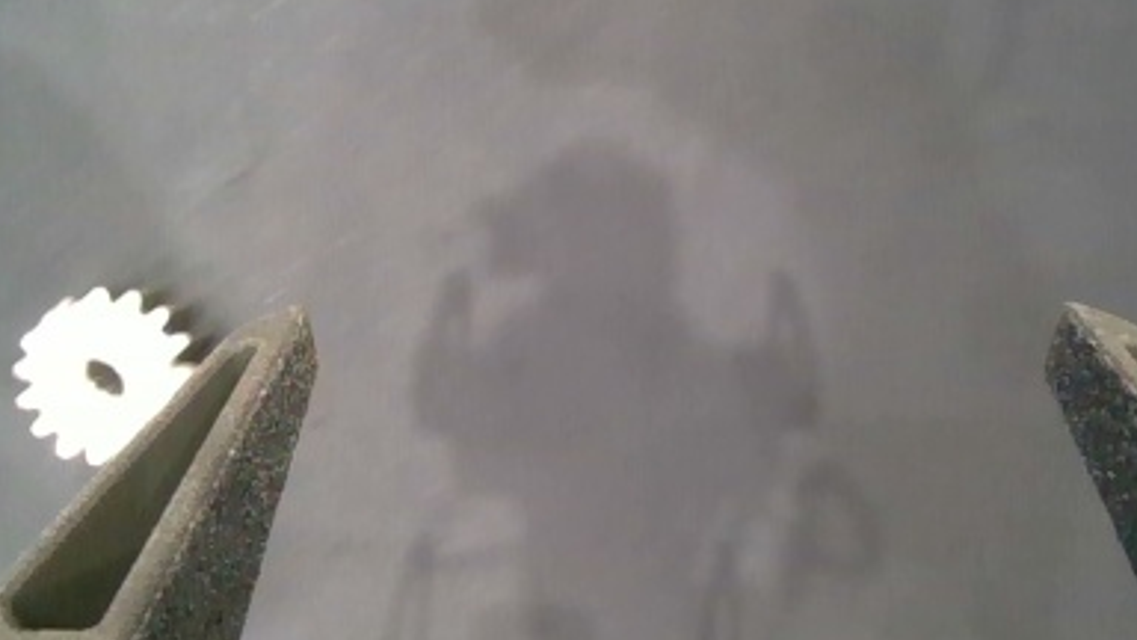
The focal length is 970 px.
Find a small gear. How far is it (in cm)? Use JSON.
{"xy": [102, 374], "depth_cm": 29.2}
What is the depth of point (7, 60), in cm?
29.4
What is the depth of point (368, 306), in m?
0.31
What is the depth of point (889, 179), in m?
0.31
